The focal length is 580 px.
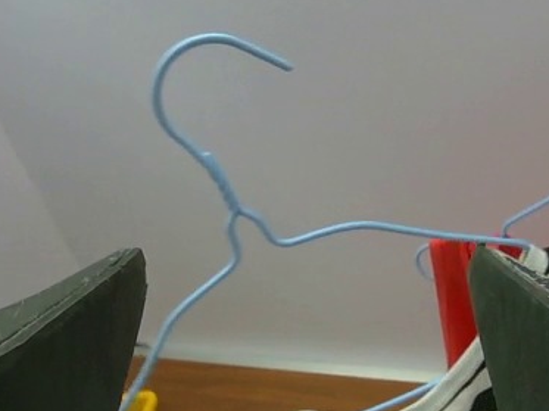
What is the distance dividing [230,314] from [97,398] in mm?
914

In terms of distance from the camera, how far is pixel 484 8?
0.576m

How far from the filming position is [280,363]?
100.4 cm

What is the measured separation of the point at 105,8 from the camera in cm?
76.2

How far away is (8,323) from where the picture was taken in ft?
0.316

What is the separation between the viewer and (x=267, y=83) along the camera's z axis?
0.727m

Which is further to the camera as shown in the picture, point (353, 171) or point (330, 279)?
point (330, 279)

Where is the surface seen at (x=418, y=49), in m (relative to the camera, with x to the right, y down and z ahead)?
(0.159, -0.173, 0.627)

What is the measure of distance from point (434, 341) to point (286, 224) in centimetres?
28.5

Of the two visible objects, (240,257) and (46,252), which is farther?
(46,252)

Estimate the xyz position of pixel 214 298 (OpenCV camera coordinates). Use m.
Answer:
(-0.103, 0.159, 1.011)

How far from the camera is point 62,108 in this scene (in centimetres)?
89.6

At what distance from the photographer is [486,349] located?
131mm

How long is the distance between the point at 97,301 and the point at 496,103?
0.596m

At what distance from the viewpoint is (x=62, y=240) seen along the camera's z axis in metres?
1.085

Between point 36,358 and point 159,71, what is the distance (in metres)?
0.700

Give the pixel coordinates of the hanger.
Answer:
(228,196)

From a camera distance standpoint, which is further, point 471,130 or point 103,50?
point 103,50
